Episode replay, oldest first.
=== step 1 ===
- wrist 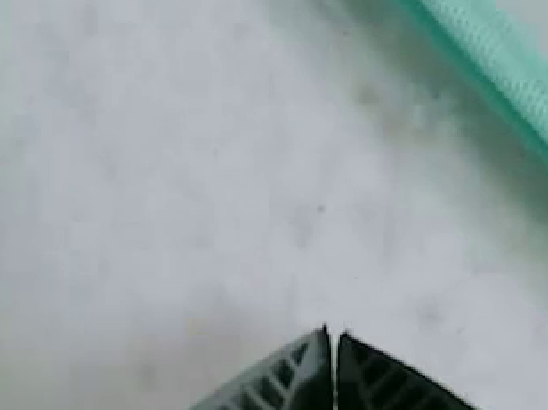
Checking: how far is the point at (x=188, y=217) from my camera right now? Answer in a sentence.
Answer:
Looking through the camera, the point at (x=188, y=217) is about 0.169 m away.
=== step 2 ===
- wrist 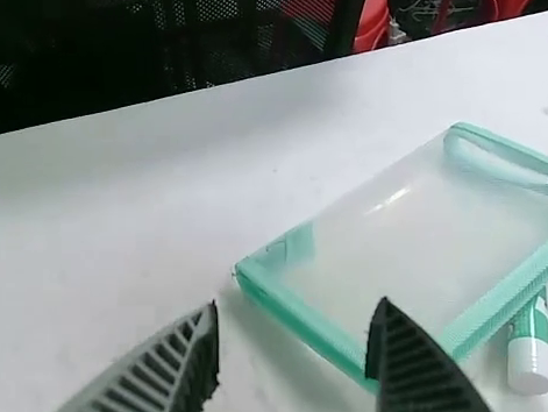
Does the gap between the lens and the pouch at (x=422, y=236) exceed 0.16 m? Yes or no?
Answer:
Yes
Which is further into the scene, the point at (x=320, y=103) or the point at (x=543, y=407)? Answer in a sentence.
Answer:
As for the point at (x=320, y=103) and the point at (x=543, y=407), the farther away is the point at (x=320, y=103).
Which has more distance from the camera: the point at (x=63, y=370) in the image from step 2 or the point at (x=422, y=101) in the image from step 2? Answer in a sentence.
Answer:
Between the point at (x=422, y=101) in the image from step 2 and the point at (x=63, y=370) in the image from step 2, the more distant from the lens is the point at (x=422, y=101) in the image from step 2.
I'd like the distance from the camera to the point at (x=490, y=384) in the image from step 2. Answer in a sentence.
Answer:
The camera sees the point at (x=490, y=384) in the image from step 2 at a depth of 0.274 m.
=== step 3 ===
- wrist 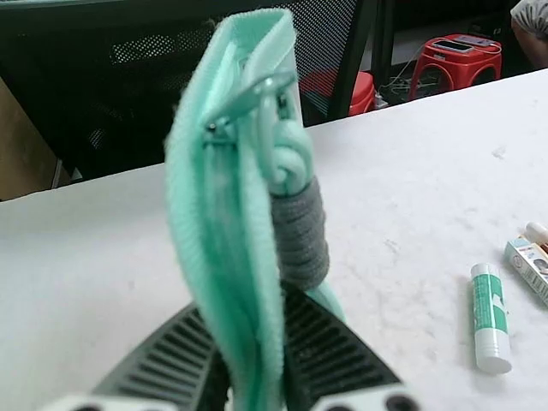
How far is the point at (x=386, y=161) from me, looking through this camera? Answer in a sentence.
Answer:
In camera coordinates, the point at (x=386, y=161) has a depth of 0.428 m.
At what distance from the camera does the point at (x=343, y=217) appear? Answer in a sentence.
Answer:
From the viewpoint of this photo, the point at (x=343, y=217) is 0.364 m away.
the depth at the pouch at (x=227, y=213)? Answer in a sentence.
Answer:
In this image, the depth of the pouch at (x=227, y=213) is roughly 0.098 m.
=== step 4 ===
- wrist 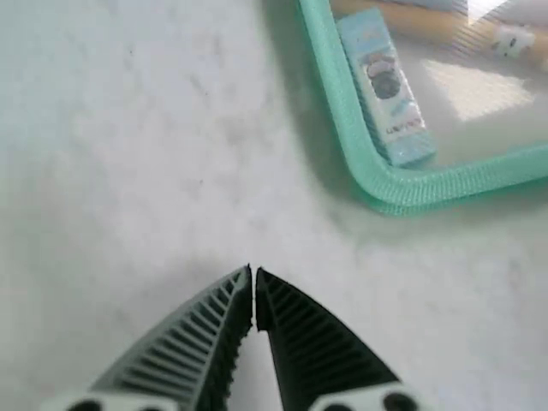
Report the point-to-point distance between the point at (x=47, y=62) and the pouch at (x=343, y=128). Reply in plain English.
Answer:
Straight-line distance, the point at (x=47, y=62) to the pouch at (x=343, y=128): 0.139 m.
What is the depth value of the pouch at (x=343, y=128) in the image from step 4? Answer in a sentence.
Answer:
The pouch at (x=343, y=128) in the image from step 4 is at a depth of 0.149 m.
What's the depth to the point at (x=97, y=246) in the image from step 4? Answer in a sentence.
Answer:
From where the picture was taken, the point at (x=97, y=246) in the image from step 4 is about 0.158 m away.
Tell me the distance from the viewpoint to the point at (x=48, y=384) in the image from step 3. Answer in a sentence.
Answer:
The range from the camera to the point at (x=48, y=384) in the image from step 3 is 0.263 m.
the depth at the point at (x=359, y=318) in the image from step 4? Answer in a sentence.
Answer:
The camera sees the point at (x=359, y=318) in the image from step 4 at a depth of 0.140 m.
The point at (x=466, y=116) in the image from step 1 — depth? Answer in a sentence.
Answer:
From the lens, the point at (x=466, y=116) in the image from step 1 is about 0.161 m away.
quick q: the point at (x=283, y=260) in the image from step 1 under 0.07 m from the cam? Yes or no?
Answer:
No
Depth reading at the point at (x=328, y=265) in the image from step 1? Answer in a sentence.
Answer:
Seen from the camera, the point at (x=328, y=265) in the image from step 1 lies at a depth of 0.160 m.
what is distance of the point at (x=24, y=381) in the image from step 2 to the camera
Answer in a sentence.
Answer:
Seen from the camera, the point at (x=24, y=381) in the image from step 2 lies at a depth of 0.284 m.
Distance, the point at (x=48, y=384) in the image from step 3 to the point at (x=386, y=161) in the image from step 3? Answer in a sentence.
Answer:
The real-world distance between the point at (x=48, y=384) in the image from step 3 and the point at (x=386, y=161) in the image from step 3 is approximately 0.366 m.
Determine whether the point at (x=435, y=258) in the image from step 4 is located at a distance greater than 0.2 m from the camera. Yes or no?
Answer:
No
